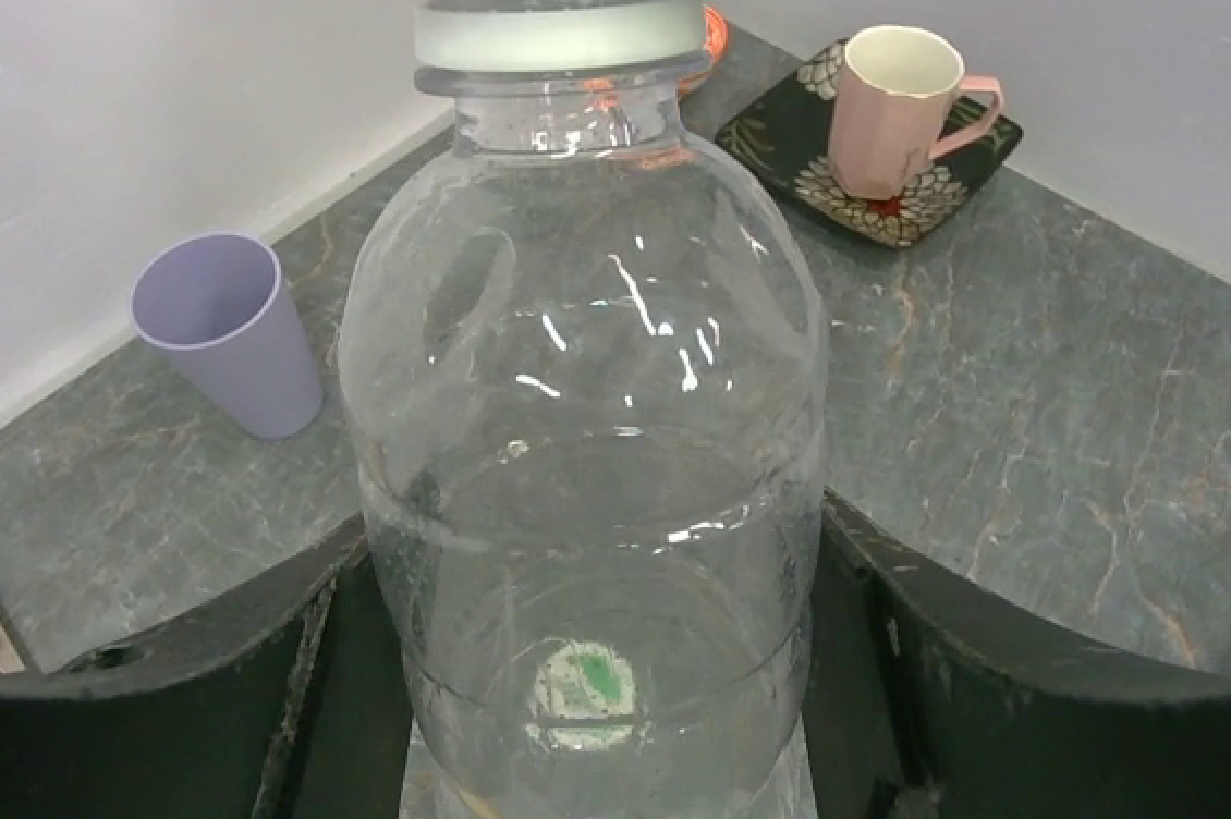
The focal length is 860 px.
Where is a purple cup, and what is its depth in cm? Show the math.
Pixel: (210, 303)
Edge pixels: (186, 240), (260, 436)
Size in the image = sqrt((260 - 186)^2 + (436 - 240)^2) = 210 px
Actual size: about 13.5 cm
Depth = focal length * actual size / size in the image = 860 * 13.5 / 210 = 55.3 cm
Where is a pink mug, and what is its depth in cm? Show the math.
Pixel: (903, 79)
Edge pixels: (828, 147), (961, 57)
Size in the image = sqrt((961 - 828)^2 + (147 - 57)^2) = 161 px
Actual size: about 11.1 cm
Depth = focal length * actual size / size in the image = 860 * 11.1 / 161 = 59.3 cm
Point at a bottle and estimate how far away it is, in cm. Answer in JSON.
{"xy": [582, 336], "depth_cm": 8.4}
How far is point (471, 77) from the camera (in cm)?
8.9
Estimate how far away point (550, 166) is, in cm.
9.1
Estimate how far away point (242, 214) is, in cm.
68.3
